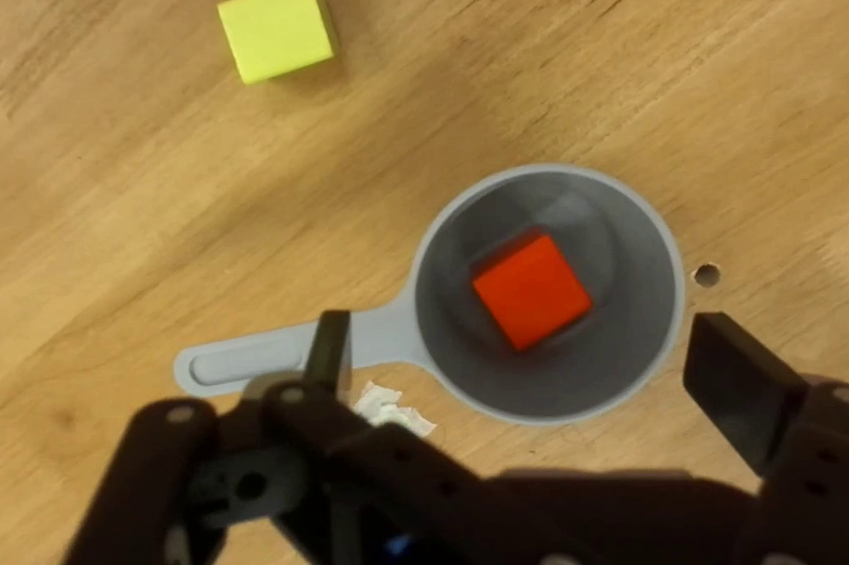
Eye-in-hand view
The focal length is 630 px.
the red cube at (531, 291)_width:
33 millimeters
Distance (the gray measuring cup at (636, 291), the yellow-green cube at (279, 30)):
155 millimeters
